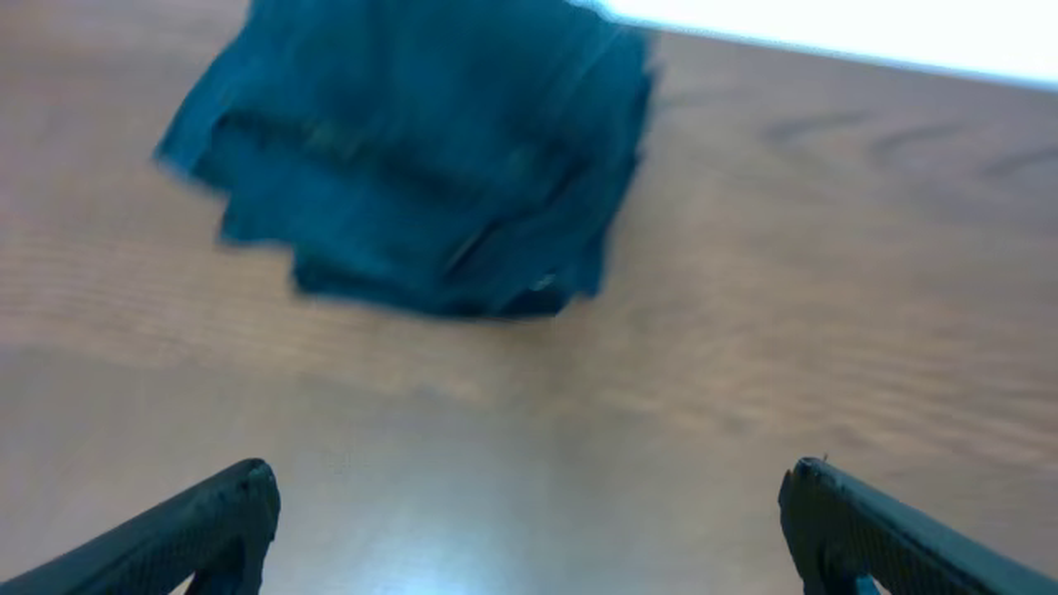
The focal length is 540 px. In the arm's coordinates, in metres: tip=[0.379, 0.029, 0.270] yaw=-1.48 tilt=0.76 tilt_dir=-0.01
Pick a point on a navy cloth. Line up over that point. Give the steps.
Navy cloth: pixel (409, 131)
Spot straight below the gripper: (490, 470)
Error right in the image ≈ -0.062 m
Error up in the image ≈ 0.219 m
Image right, in the arm's axes = (cos(yaw), sin(yaw)) = (cos(-1.48), sin(-1.48)) = (0.091, -0.996)
Image up, in the arm's axes = (-sin(yaw), cos(yaw)) = (0.996, 0.091)
Move = error right × image right + error up × image up = -0.062 × (0.091, -0.996) + 0.219 × (0.996, 0.091) = (0.212, 0.082) m
Goal = tip + move = (0.379, 0.029) + (0.212, 0.082) = (0.591, 0.111) m
Length of the move = √(0.212² + 0.082²) = 0.227 m
Lined up before the move (within 0.02 m)? 0.227 ≥ 0.02, so no
